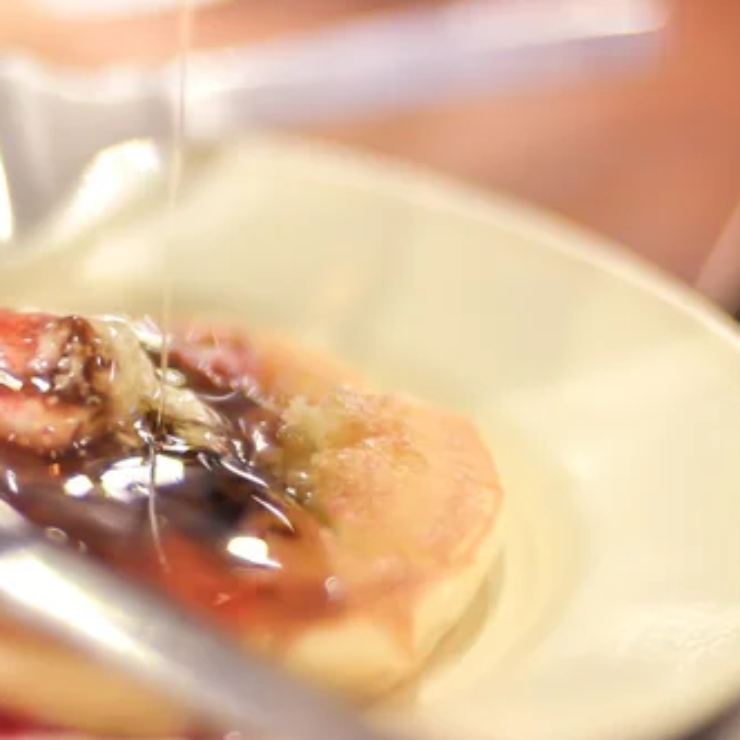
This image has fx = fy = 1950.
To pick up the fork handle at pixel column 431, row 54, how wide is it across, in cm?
1.5cm
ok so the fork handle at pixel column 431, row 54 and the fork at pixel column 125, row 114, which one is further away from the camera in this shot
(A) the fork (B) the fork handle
B
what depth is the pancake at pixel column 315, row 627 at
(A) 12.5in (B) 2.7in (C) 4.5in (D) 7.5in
D
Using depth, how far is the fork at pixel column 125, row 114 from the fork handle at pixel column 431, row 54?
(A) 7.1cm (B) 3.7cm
A
